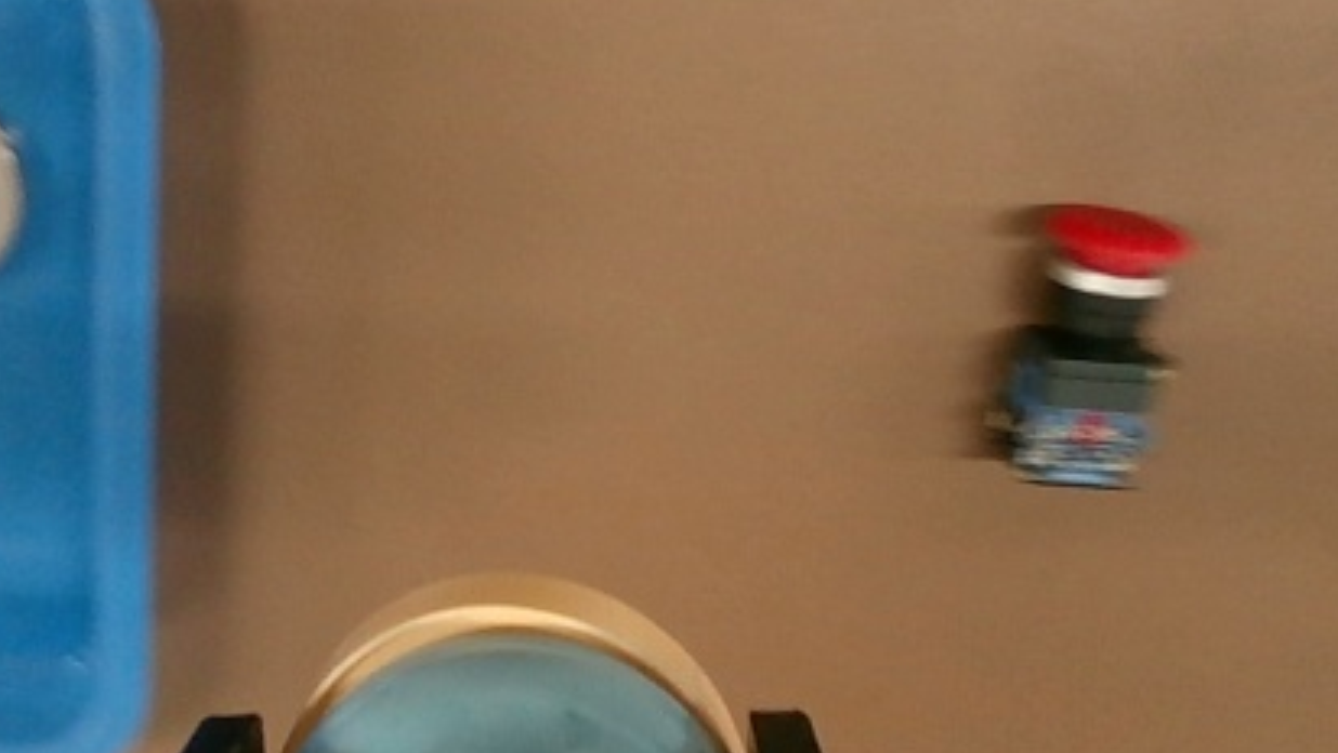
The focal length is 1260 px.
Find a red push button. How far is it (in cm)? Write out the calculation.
Pixel: (1086, 345)
Opposite edges: (1054, 483), (1126, 213)
Size in the image = sqrt((1126 - 1054)**2 + (483 - 213)**2) = 279 px
True size ~ 8.0 cm
Distance from the camera = focal length * true size / size in the image = 1260 * 8.0 / 279 = 36.1 cm
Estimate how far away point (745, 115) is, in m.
0.359
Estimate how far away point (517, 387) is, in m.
0.381
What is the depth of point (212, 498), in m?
0.389
